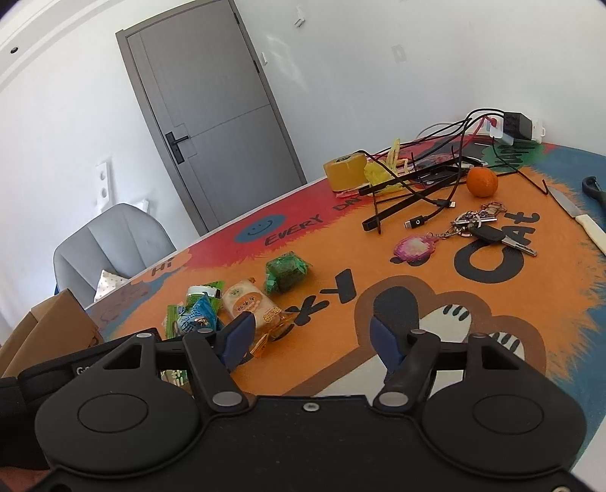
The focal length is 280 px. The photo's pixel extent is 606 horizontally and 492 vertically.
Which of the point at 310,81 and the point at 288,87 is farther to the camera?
the point at 288,87

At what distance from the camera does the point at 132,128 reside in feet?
4.719

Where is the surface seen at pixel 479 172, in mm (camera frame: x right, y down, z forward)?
(201, -93, 286)

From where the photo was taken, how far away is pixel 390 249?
0.913ft

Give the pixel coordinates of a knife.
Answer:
(580, 220)

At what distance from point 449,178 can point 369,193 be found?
12.0cm

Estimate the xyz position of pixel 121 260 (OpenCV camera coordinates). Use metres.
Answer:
(-0.671, 0.038, 0.840)

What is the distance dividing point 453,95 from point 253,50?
1.575 meters

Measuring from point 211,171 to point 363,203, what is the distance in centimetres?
159.1

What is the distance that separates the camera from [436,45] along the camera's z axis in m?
0.505

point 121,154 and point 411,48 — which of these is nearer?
point 411,48

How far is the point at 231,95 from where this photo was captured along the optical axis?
162.0 centimetres

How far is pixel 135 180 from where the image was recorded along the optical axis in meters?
1.557

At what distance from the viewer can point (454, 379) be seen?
124mm

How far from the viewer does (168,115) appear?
1508mm

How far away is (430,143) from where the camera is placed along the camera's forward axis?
574 mm

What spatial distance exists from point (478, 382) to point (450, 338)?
0.120 metres
